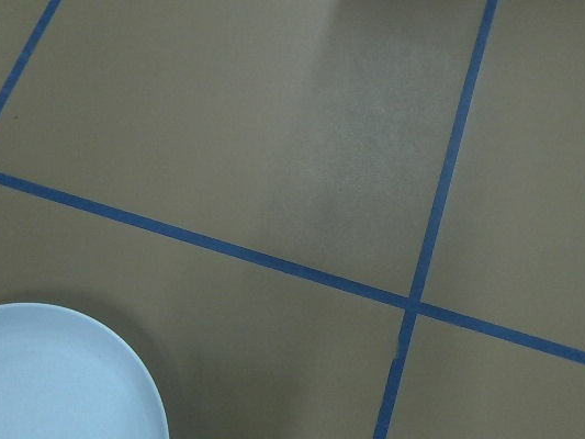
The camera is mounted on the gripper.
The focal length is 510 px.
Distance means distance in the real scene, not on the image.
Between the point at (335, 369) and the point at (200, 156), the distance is 22 centimetres.
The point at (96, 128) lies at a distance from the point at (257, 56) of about 16 centimetres.
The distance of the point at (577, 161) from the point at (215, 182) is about 32 centimetres.
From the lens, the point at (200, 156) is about 45 centimetres away.
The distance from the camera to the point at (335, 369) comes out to 40 centimetres.
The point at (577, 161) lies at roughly 45 centimetres from the camera.
